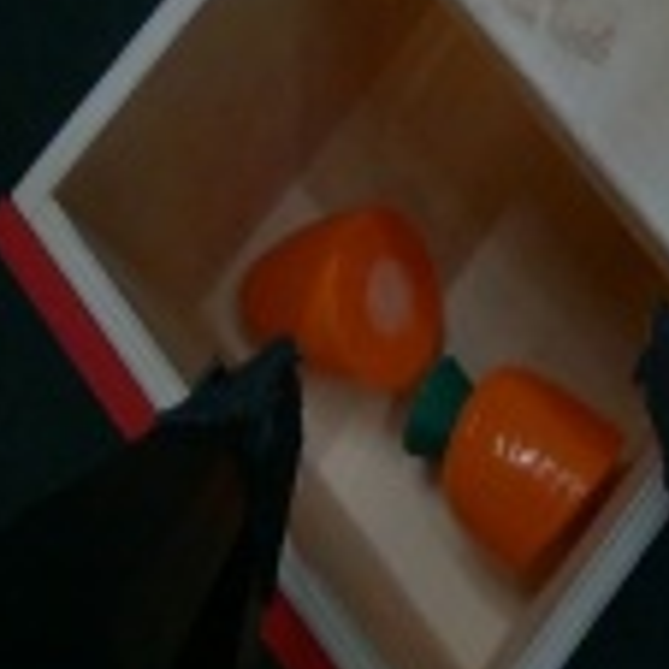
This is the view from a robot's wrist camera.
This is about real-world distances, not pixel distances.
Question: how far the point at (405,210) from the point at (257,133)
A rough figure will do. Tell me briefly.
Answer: About 49 mm, straight-line.

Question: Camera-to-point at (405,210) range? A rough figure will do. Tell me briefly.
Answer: Somewhere near 252 mm.

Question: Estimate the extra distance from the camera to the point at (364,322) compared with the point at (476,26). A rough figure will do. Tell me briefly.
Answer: About 71 mm.

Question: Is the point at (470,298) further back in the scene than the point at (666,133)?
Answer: yes

